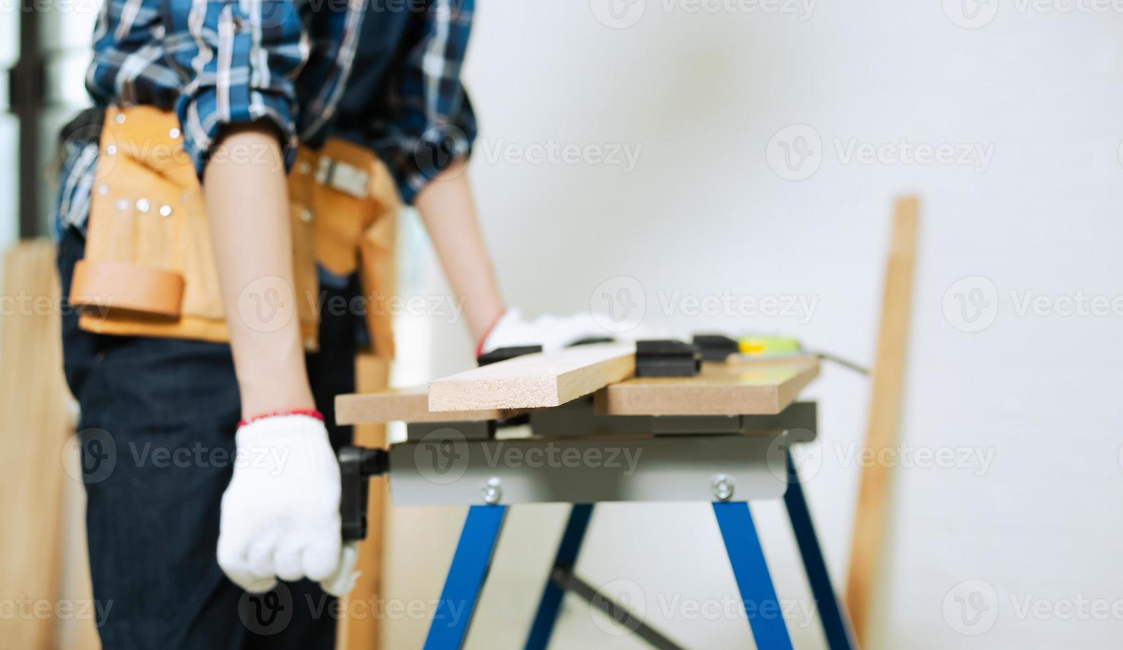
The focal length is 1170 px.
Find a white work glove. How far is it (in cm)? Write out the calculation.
Pixel: (557, 330)
Edges: (485, 335), (663, 330)
Span in pixels = sqrt((663 - 485)^2 + (335 - 330)^2) = 178 px
Actual span ≈ 26.3 cm
Depth = focal length * actual span / span in pixels = 1170 * 26.3 / 178 = 172.9 cm
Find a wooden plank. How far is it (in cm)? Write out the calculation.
Pixel: (883, 416)
Edges: (859, 646), (909, 197)
Span in pixels = sqrt((909 - 859)^2 + (646 - 197)^2) = 452 px
Actual span ≈ 93.0 cm
Depth = focal length * actual span / span in pixels = 1170 * 93.0 / 452 = 240.7 cm
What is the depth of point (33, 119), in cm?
340.6
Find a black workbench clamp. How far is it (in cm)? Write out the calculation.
Pixel: (357, 486)
Edges: (347, 540), (365, 447)
Span in pixels = sqrt((365 - 347)^2 + (540 - 447)^2) = 95 px
Actual span ≈ 10.9 cm
Depth = focal length * actual span / span in pixels = 1170 * 10.9 / 95 = 134.2 cm
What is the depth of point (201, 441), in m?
1.467
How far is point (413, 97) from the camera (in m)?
1.855
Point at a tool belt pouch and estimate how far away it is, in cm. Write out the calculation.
Pixel: (176, 235)
Edges: (87, 235), (391, 241)
Span in pixels = sqrt((391 - 87)^2 + (241 - 235)^2) = 304 px
Actual span ≈ 38.0 cm
Depth = focal length * actual span / span in pixels = 1170 * 38.0 / 304 = 146.2 cm
